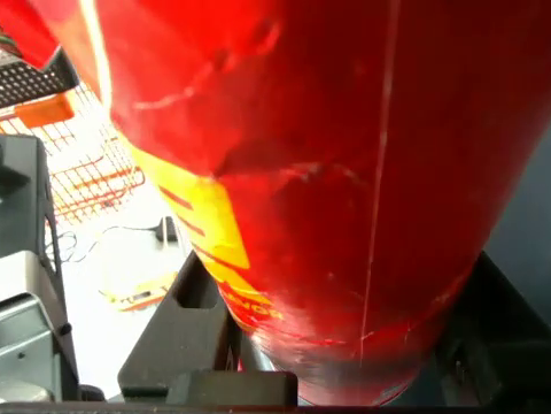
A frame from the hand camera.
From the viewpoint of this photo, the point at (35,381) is thirty-three centimetres away.
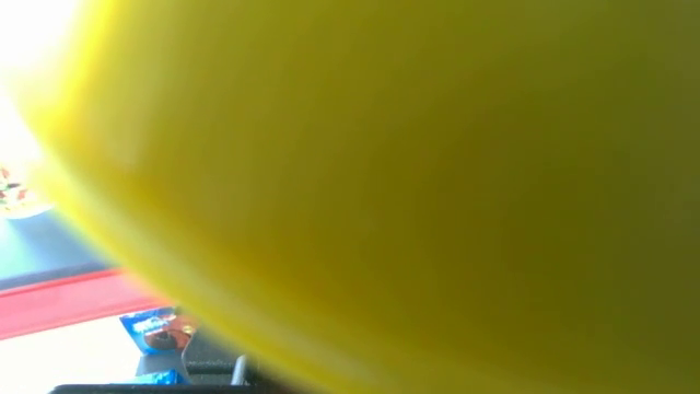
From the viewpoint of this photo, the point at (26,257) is twenty-six centimetres away.
